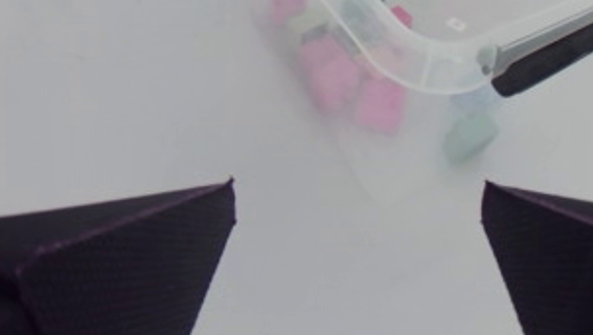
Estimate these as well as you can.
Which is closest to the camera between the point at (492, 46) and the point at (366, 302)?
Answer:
It looks like the point at (492, 46) is nearer.
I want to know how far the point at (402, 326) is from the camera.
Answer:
The depth is 26.6 cm.
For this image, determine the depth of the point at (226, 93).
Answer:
Around 36.3 cm.
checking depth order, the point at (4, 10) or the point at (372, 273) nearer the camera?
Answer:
Should be the point at (372, 273).
